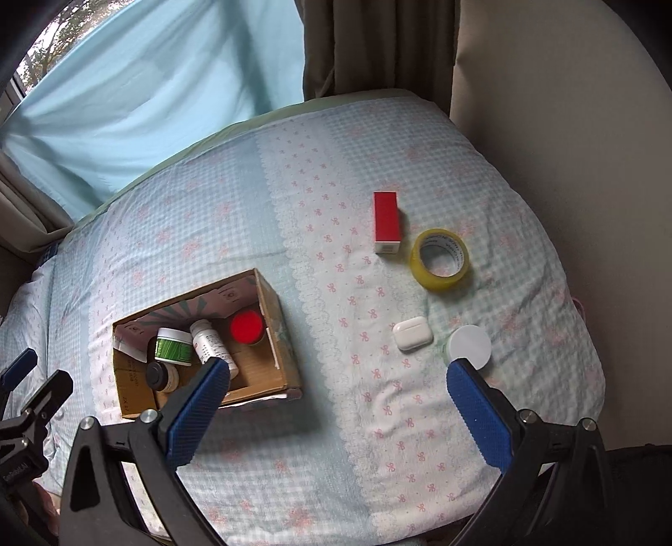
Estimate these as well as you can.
If a robot that mixes up left and right were told to grab the one on the left in this view, which of the yellow tape roll or the green-labelled white jar at pixel x=172, y=346 would it grab? the yellow tape roll
Which side of the green-labelled white jar at pixel x=172, y=346, left or right, should a spoon go if it must sit between the green-labelled white jar at pixel x=172, y=346 and the white-lidded jar at pixel x=468, y=346 in the picture? right
Using the usual image convention with the origin at the top-left corner, which has a smaller row index: the dark-lidded jar at pixel x=161, y=376 or the yellow tape roll? the yellow tape roll
